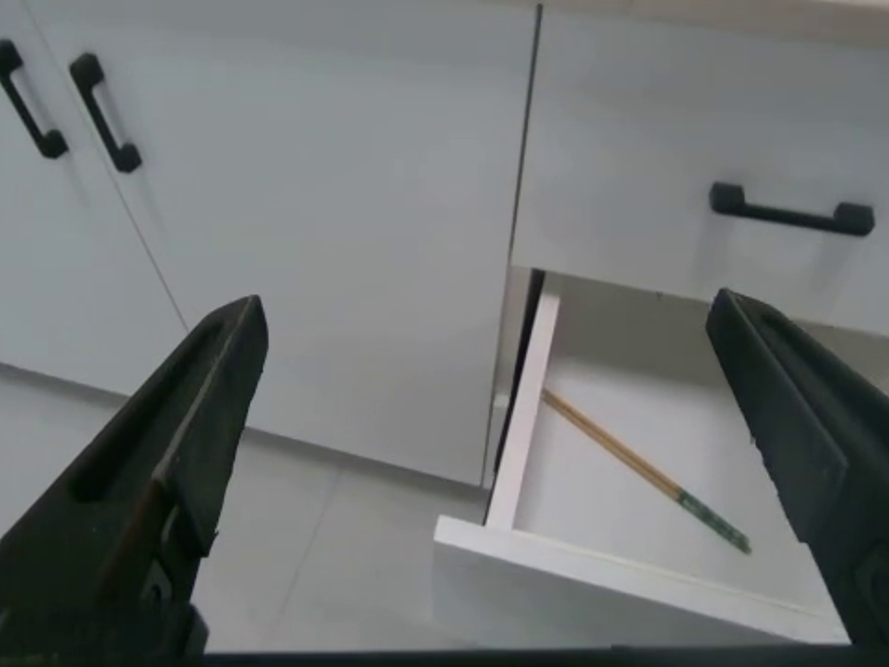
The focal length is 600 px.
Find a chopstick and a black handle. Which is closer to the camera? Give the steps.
Chopstick: at (643, 471), depth ≈ 57.5 cm
Black handle: at (791, 210), depth ≈ 38.7 cm
Compare the depths: 38.7 < 57.5
Answer: black handle
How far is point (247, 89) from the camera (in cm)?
42.3
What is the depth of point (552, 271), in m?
0.51
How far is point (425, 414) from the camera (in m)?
0.68
